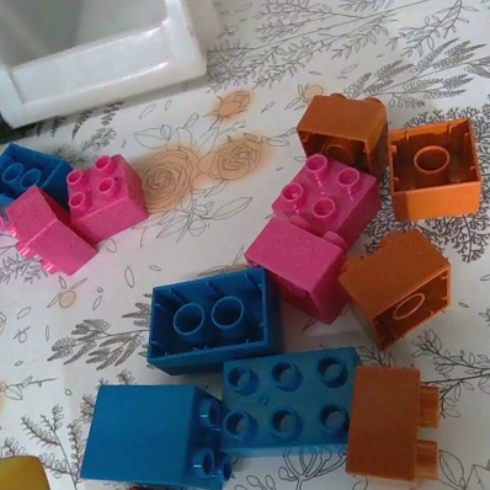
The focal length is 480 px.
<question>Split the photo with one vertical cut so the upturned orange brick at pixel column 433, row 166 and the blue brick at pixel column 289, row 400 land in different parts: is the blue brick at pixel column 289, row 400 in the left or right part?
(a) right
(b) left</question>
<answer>(b) left</answer>
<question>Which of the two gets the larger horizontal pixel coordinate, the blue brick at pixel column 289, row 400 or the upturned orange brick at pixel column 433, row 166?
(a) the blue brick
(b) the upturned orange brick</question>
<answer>(b) the upturned orange brick</answer>
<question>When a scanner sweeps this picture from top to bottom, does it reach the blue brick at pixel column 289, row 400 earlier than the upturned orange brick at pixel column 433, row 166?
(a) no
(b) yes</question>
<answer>(a) no</answer>
